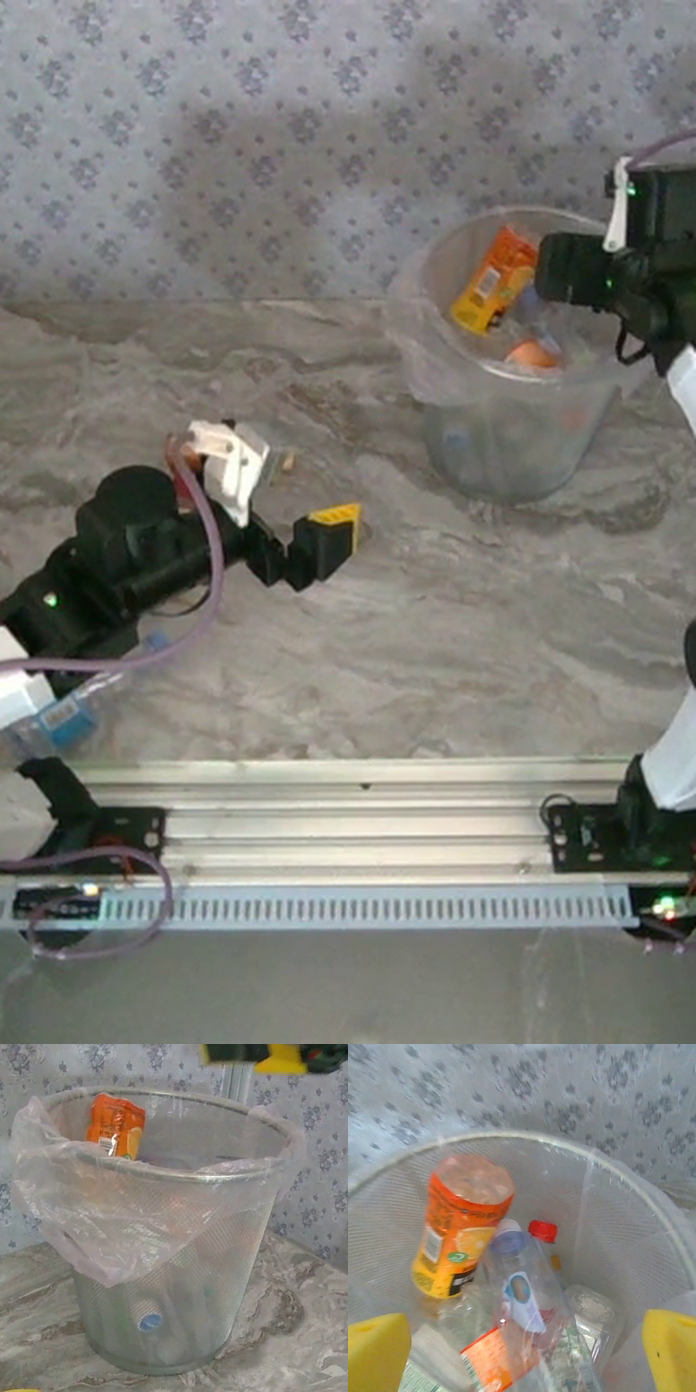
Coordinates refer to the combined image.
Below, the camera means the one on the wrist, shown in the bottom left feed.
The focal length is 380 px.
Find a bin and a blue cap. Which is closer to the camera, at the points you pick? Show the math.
Bin: pixel (166, 1230), depth ≈ 32.3 cm
Blue cap: pixel (149, 1322), depth ≈ 40.9 cm
Comparison: 32.3 < 40.9
Closer: bin
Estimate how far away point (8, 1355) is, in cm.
46.0
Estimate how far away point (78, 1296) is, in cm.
44.0
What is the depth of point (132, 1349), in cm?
43.9
